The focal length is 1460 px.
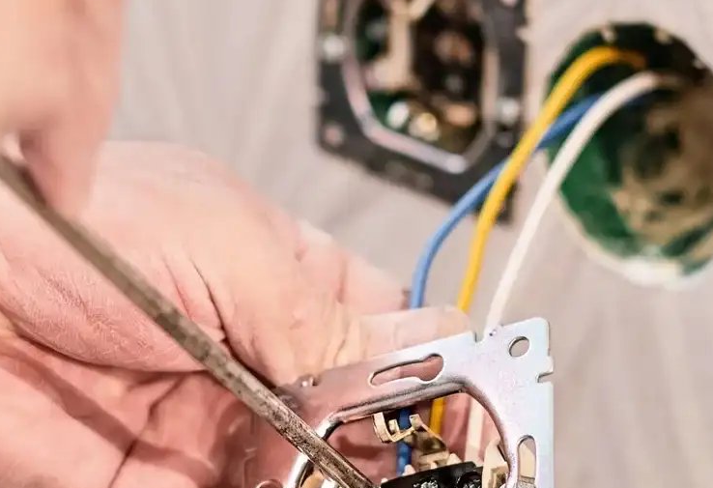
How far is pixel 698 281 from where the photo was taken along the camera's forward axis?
567 millimetres

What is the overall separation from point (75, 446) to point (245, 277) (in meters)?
0.11

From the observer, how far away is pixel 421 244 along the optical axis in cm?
67

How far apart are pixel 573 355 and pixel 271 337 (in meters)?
0.15

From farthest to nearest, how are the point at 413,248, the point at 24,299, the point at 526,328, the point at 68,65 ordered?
the point at 413,248, the point at 24,299, the point at 526,328, the point at 68,65

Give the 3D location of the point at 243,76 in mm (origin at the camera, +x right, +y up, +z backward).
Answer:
(-55, 82, -714)

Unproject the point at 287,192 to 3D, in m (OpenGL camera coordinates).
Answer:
(-0.03, 0.03, -0.72)

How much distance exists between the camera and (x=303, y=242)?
58 cm

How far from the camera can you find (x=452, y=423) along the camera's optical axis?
54 cm

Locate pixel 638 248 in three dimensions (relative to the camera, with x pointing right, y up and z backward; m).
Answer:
(0.12, 0.00, -0.61)

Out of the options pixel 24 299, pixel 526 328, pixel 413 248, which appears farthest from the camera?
pixel 413 248

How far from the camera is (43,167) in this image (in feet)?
1.20

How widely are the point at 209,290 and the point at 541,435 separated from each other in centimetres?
14

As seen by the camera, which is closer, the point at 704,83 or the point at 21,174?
the point at 21,174

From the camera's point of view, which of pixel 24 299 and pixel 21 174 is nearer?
pixel 21 174

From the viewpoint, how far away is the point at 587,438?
631 millimetres

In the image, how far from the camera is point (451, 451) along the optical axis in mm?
529

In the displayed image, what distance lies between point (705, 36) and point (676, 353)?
0.13m

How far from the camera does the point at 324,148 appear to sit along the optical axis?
697 millimetres

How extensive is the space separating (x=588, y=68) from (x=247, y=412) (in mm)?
196

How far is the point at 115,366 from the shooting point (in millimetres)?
586

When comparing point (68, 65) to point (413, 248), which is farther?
point (413, 248)

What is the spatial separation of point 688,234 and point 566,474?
4.9 inches
